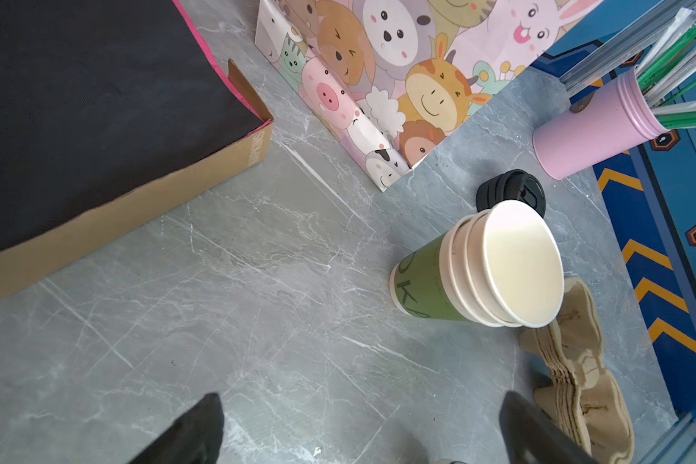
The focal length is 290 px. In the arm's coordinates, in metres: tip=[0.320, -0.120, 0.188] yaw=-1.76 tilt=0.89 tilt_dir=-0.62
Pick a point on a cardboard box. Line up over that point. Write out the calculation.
Cardboard box: at (33, 253)
Spot straight below the gripper: (269, 371)
Offset right in the picture ≈ -0.145 m
Offset up in the picture ≈ 0.067 m
Picture right, in the arm's axes = (cos(yaw), sin(yaw)) = (cos(-1.76), sin(-1.76)) = (-0.188, -0.982)
Picture up, in the arm's axes = (-sin(yaw), cos(yaw)) = (0.982, -0.188)
Move = offset right × picture right + offset up × picture up = -0.145 × (-0.188, -0.982) + 0.067 × (0.982, -0.188) = (0.093, 0.130) m
Goal = tip + move = (0.320, -0.120) + (0.093, 0.130) = (0.413, 0.010) m
Length of the move = √(0.093² + 0.130²) = 0.160 m
Lined up before moving (within 0.02 m)? 0.160 ≥ 0.02, so no
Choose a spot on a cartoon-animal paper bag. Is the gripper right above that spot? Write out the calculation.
Cartoon-animal paper bag: at (394, 66)
Spot straight below the gripper: (269, 371)
Offset right in the picture ≈ 0.056 m
Offset up in the picture ≈ 0.223 m
Picture right, in the arm's axes = (cos(yaw), sin(yaw)) = (cos(-1.76), sin(-1.76)) = (-0.188, -0.982)
Picture up, in the arm's axes = (-sin(yaw), cos(yaw)) = (0.982, -0.188)
Move = offset right × picture right + offset up × picture up = 0.056 × (-0.188, -0.982) + 0.223 × (0.982, -0.188) = (0.208, -0.097) m
Goal = tip + move = (0.320, -0.120) + (0.208, -0.097) = (0.528, -0.217) m
Length of the move = √(0.208² + (-0.097)²) = 0.230 m
Lined up (within 0.02 m)? 0.230 ≥ 0.02, so no
